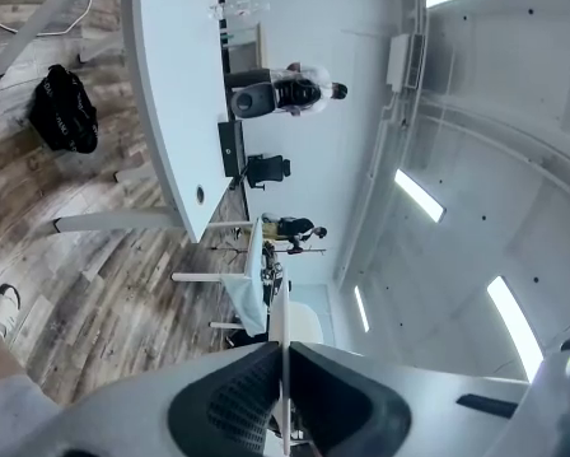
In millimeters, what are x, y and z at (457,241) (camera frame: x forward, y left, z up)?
(2381, -2651, -133)

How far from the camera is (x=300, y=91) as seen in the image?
5.193 ft

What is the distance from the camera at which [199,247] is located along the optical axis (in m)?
2.103

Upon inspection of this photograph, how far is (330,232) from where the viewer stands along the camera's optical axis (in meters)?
4.835

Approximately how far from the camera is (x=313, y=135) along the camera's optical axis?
347.1 centimetres

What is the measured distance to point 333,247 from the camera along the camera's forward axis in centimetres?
514.2

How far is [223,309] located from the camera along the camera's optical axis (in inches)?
109.03

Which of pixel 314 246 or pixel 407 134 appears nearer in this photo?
pixel 407 134

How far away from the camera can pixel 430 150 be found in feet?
9.236

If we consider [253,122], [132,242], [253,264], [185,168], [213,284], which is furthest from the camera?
[253,122]

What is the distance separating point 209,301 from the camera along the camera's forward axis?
2.261 metres

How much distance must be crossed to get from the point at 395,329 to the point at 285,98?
192.57 inches

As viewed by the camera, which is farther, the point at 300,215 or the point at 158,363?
the point at 300,215

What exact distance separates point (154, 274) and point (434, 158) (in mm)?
4144

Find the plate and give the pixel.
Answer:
(284, 345)

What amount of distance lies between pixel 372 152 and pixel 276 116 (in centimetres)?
201.1

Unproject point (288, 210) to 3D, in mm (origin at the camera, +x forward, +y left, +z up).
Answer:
(4418, -73, 413)

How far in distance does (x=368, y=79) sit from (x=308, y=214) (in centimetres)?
299.2
